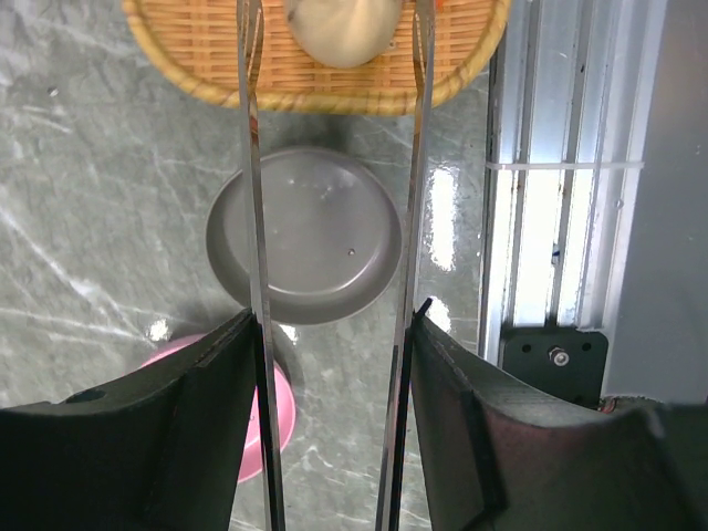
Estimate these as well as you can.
Question: Determine whether the shallow grey dish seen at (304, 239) is positioned to the right of the gripper in the frame. Answer in JSON.
Answer: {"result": false}

Question: Going 4 inches along the direction the fingers point: short of the woven tray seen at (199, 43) still? Answer in JSON.
Answer: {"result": true}

Question: Would the hand remain short of the shallow grey dish following a 7 inches forward move along its axis? Answer in JSON.
Answer: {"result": false}

Question: Is the gripper lined up with the woven tray to within 2 inches? Answer in JSON.
Answer: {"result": false}

Question: Along the line the hand is pointing, how far ahead of the fingertips does the pale beige ball lie (inches)? Answer in JSON.
Answer: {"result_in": 5.4}

